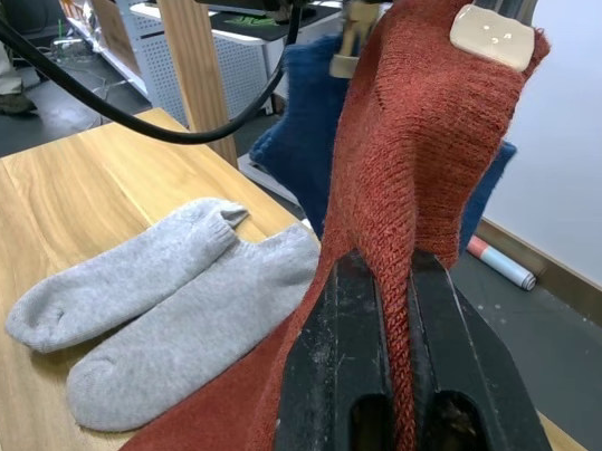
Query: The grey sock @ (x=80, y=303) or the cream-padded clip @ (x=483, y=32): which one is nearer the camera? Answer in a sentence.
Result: That's the cream-padded clip.
